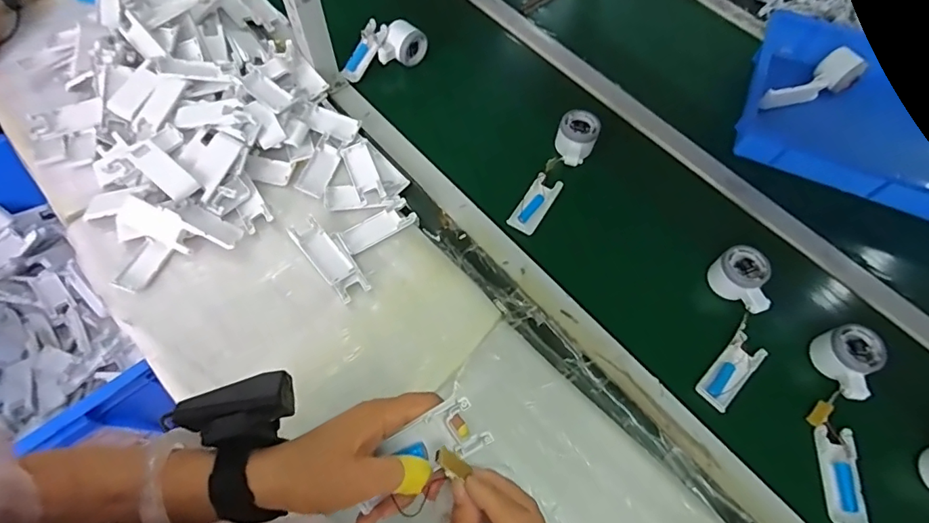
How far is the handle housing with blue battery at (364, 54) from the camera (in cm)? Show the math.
Opposite edges: (382, 24), (352, 83)
Real size ≈ 10.9 cm
Size in pixels = √((382 - 352)² + (83 - 24)²) = 66 px
Focal length ≈ 480 px
Distance from the camera = focal length · real size / size in pixels = 480 · 10.9 / 66 = 79.3 cm
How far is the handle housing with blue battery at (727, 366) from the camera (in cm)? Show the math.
Opposite edges: (763, 348), (716, 409)
Real size ≈ 9.5 cm
Size in pixels = √((763 - 716)² + (409 - 348)²) = 77 px
Distance from the camera = focal length · real size / size in pixels = 480 · 9.5 / 77 = 59.2 cm
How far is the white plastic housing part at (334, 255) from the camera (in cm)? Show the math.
Opposite edges: (309, 217), (367, 291)
Real size ≈ 12.1 cm
Size in pixels = √((367 - 309)² + (291 - 217)²) = 94 px
Distance from the camera = focal length · real size / size in pixels = 480 · 12.1 / 94 = 61.8 cm
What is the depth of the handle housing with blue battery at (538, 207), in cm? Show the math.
Opposite edges: (560, 180), (525, 234)
Real size ≈ 9.3 cm
Size in pixels = √((560 - 525)² + (234 - 180)²) = 64 px
Distance from the camera = focal length · real size / size in pixels = 480 · 9.3 / 64 = 69.8 cm
